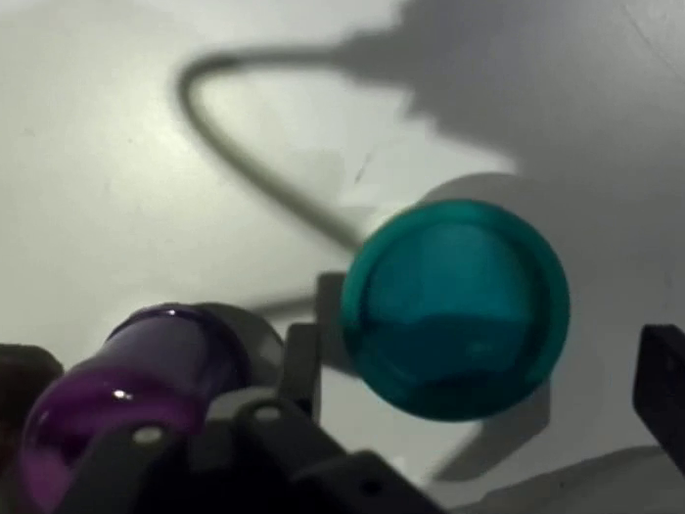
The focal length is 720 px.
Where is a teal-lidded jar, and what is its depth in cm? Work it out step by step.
Position in the image: (455, 308)
Opposite edges: (340, 294), (569, 326)
Size in pixels = sqrt((569 - 340)^2 + (326 - 294)^2) = 231 px
True size ≈ 5.2 cm
Distance from the camera = focal length * true size / size in pixels = 720 * 5.2 / 231 = 16.2 cm
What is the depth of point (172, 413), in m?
0.162
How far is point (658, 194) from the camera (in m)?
0.205
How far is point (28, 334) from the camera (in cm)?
22.0
